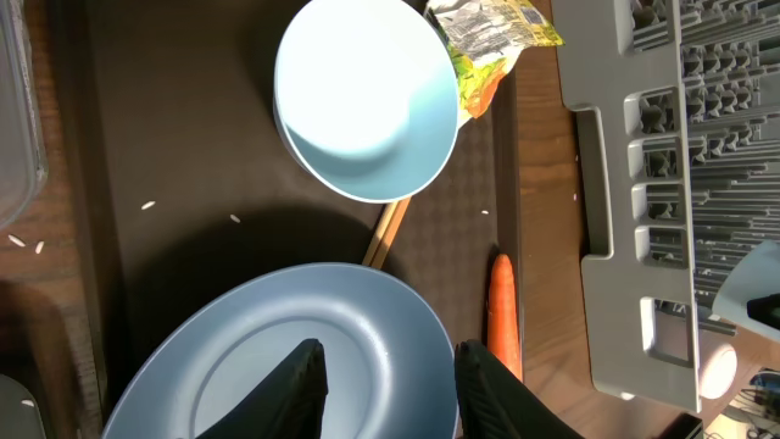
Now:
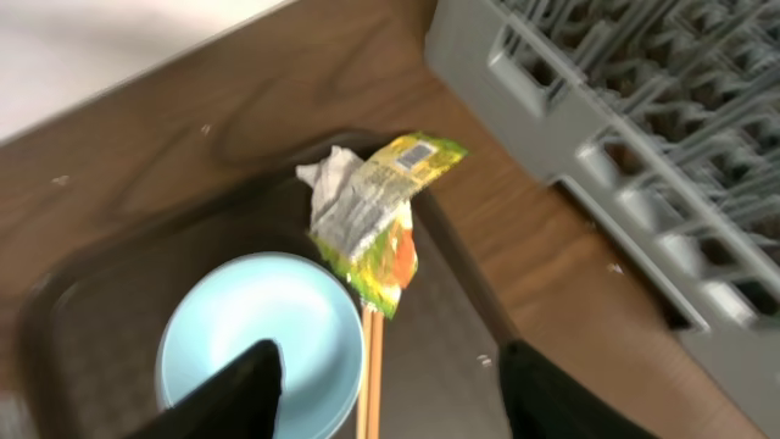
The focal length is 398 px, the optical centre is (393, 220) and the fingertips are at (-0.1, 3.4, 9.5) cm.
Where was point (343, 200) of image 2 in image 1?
[465, 11]
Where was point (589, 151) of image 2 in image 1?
[632, 100]
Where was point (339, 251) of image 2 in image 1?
[461, 51]
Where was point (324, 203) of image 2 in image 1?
[439, 5]
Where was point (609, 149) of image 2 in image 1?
[642, 108]
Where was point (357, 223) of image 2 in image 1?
[482, 38]
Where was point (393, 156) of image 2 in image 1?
[516, 4]
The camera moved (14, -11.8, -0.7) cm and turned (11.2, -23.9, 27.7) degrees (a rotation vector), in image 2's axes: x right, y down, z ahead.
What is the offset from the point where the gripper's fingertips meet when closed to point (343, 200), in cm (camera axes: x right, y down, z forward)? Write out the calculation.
Same point in image 1: (465, 11)
Lens distortion: small
Without the rotation = (465, 11) rotated by (-11.2, 23.9, -27.7) degrees = (540, 33)
Parallax in x = 540 - 343 = 197 px
Pixels from centre = 540 - 393 = 147 px
Depth = (focal length * move right - pixels from centre * move ahead) / parallax = (398 * 14 - 147 * (-0.7)) / 197 = (5572 - (-102.9)) / 197 = 5674.9 / 197 = 28.8 cm
Right of the camera = (x - centre x) * depth / focal length = (343 - 393) * 28.8 / 398 = -3.6 cm
Down from the camera = (y - centre y) * depth / focal length = (200 - 220) * 28.8 / 398 = -1.4 cm
From the fingertips = (right, down, depth) - fingertips = (-3.6, -1.4, 28.8) - (-0.1, 3.4, 9.5) = (-3.5, -4.8, 19.3) cm
Would the fingertips close on that exact spot? no
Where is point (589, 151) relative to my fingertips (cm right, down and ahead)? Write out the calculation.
Same point in image 1: (632, 100)
Lens distortion: small
Without the rotation = (632, 100) rotated by (-11.2, 23.9, -27.7) degrees = (799, -21)
Parallax in x = 799 - 589 = 210 px
Pixels from centre = 799 - 393 = 406 px
Depth = (focal length * move right - pixels from centre * move ahead) / parallax = (398 * 14 - 406 * (-0.7)) / 210 = (5572 - (-284.2)) / 210 = 5856.2 / 210 = 27.9 cm
Right of the camera: about 13.9 cm
Down from the camera: about -4.8 cm
From the fingertips = (right, down, depth) - fingertips = (13.9, -4.8, 27.9) - (-0.1, 3.4, 9.5) = (14.0, -8.2, 18.4) cm
Would the fingertips close on that exact spot? no
